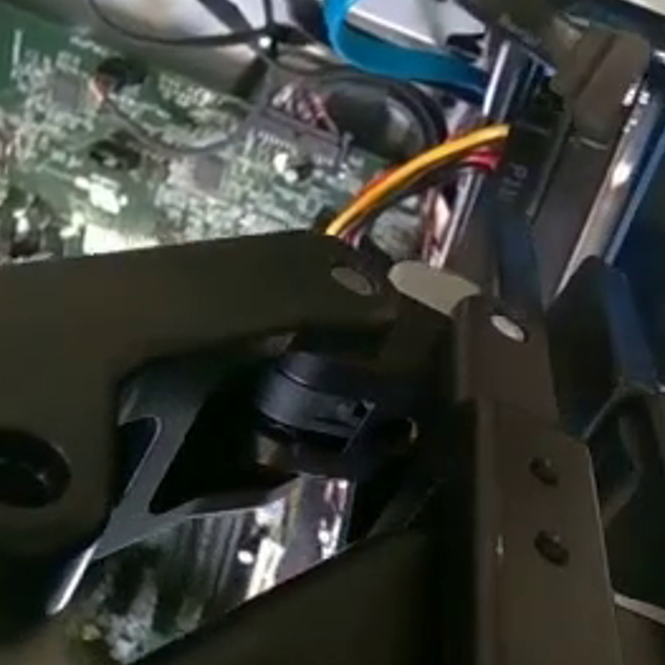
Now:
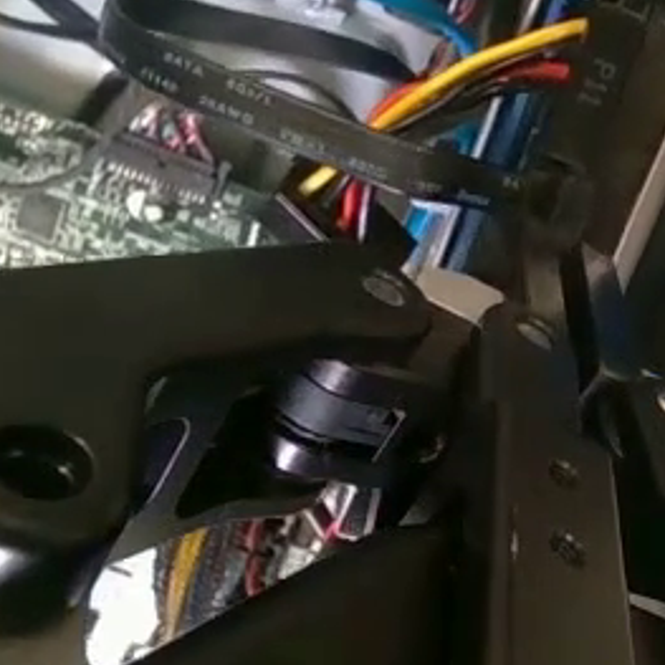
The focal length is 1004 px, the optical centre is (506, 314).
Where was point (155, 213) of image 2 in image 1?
[292, 175]
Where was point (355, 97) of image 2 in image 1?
hidden
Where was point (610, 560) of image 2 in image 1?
on the gripper
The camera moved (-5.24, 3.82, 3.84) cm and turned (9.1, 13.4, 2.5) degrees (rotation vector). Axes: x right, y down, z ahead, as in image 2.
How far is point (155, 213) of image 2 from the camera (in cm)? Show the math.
Match in image 1: (292, 175)
Lens distortion: small
With the camera's turn undone = (292, 175) rotated by (-9.1, -13.4, -2.5) degrees = (29, 347)
Parallax in y = 347 - 213 = 134 px
Pixels from centre = 347 - 314 = 33 px
Depth = (focal length * move down - pixels from centre * move ahead) / parallax = (1004 * 3.82 - 33 * 3.84) / 134 = (3835.28 - 126.72) / 134 = 3708.56 / 134 = 27.7 cm
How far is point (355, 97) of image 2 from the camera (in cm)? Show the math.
Match in image 1: hidden, so can't triangulate
Depth by eye ~ 28.9 cm
